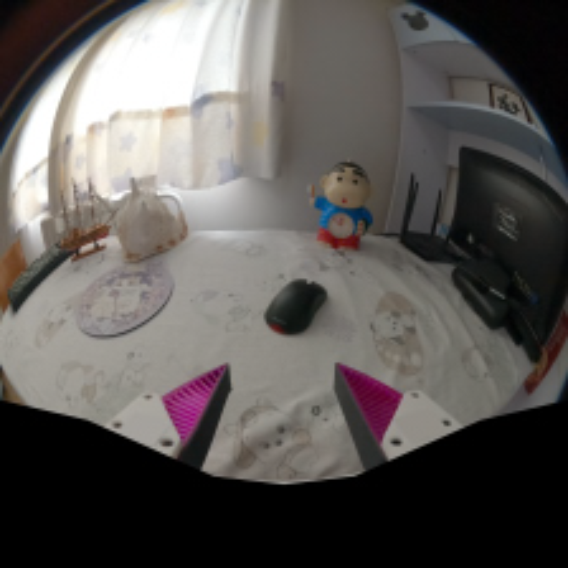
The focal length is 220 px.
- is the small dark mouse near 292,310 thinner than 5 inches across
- Yep
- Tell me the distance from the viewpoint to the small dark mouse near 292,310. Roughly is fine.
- Somewhere near 12 inches.
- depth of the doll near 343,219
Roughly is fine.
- Roughly 20 inches.
